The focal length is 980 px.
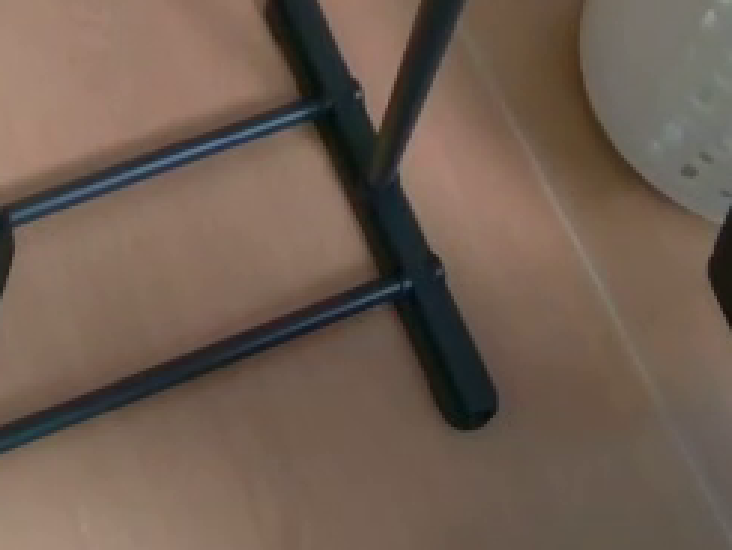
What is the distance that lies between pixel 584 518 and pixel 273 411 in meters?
0.251

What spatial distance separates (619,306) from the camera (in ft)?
2.683

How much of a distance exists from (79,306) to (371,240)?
9.39 inches

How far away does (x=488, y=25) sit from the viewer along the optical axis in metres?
0.878

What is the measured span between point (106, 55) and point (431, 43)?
373mm

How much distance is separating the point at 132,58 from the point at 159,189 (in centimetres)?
12.2

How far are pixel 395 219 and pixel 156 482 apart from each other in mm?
274

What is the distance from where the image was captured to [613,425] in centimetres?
78.9

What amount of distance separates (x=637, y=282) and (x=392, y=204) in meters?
0.214

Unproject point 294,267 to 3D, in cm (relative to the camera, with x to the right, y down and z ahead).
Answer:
(-5.9, -0.7, 79.3)

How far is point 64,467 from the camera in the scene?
72.5cm

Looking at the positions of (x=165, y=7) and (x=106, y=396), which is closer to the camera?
(x=106, y=396)

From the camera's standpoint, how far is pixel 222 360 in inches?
29.50

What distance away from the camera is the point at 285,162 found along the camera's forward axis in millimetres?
817

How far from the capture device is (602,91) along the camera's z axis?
31.77 inches

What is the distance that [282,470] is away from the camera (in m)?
0.747

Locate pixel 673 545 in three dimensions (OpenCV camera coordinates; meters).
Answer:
(0.232, 0.205, 0.769)

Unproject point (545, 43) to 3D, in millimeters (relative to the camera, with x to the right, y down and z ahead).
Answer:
(155, -204, 880)

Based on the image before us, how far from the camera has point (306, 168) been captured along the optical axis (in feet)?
2.684
